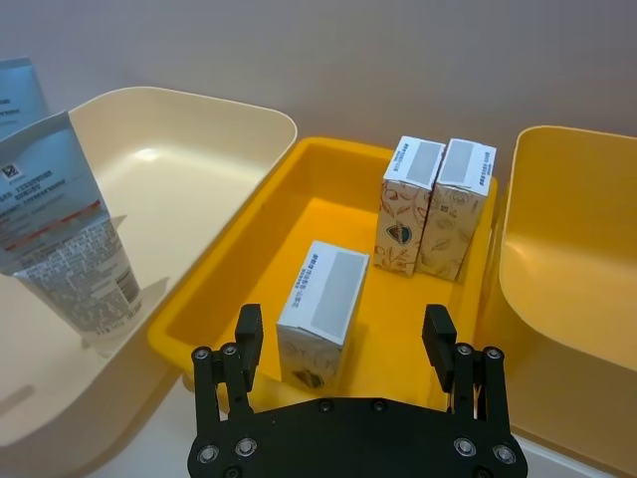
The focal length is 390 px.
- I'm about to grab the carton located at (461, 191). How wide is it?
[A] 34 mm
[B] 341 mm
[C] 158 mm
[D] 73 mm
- A
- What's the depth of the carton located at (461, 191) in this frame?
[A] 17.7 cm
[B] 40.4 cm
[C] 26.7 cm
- C
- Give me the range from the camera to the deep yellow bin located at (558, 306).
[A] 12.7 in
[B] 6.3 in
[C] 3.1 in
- A
